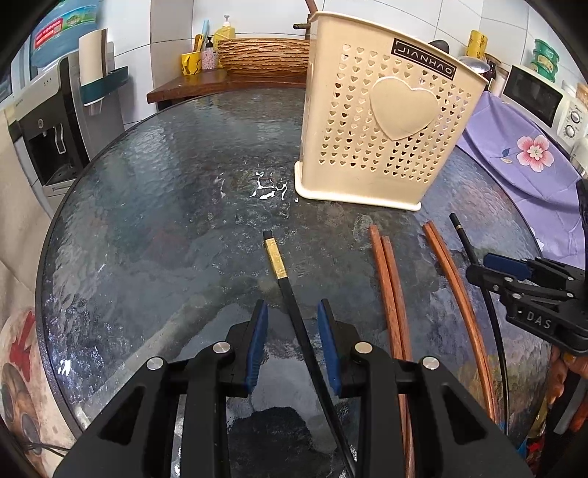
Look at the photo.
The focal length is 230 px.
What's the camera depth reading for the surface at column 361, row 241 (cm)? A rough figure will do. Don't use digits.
eighteen centimetres
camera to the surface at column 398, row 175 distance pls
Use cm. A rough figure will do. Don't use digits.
eighteen centimetres
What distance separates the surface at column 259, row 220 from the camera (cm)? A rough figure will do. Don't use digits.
eighteen centimetres
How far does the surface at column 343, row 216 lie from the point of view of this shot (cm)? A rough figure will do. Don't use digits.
nineteen centimetres
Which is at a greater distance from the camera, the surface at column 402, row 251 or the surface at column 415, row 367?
the surface at column 402, row 251
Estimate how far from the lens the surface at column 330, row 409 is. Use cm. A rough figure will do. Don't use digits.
ten centimetres
